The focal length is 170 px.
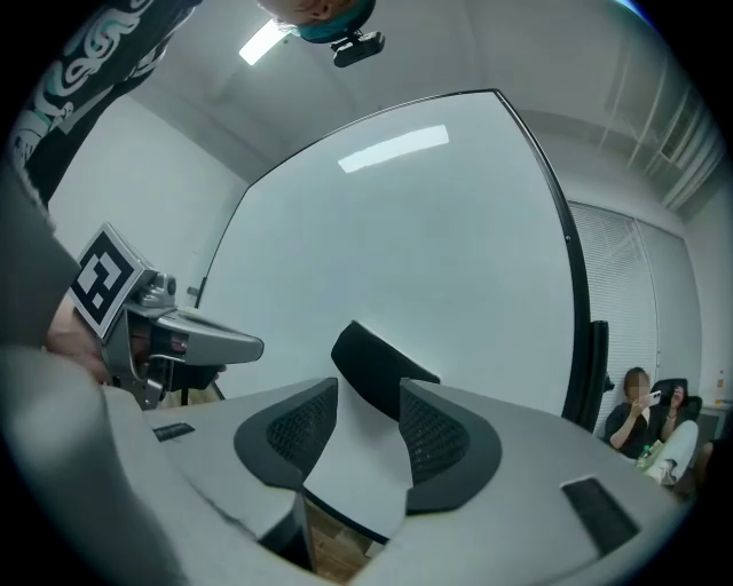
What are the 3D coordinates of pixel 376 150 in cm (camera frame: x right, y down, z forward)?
(1.8, -28.9, 29.7)

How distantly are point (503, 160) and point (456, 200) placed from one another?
4.17 inches

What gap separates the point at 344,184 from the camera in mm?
305

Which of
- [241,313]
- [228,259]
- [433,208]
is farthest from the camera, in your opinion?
[228,259]

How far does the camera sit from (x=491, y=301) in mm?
147

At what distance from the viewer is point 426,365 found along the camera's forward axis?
0.159 meters

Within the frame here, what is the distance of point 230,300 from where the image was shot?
0.418m

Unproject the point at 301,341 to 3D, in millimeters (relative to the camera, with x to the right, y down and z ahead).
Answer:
(-97, 75, 243)

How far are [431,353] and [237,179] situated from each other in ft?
8.417

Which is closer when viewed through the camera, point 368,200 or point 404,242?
point 404,242

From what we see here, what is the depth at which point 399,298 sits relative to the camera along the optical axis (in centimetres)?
19.3

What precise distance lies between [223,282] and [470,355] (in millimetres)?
688

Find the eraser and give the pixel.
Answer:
[370,353]

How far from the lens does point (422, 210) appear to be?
21.1 cm

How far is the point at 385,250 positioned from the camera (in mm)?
219

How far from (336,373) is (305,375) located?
2.25 inches

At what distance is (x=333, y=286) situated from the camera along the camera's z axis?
0.242 m

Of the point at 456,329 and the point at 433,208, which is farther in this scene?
the point at 433,208
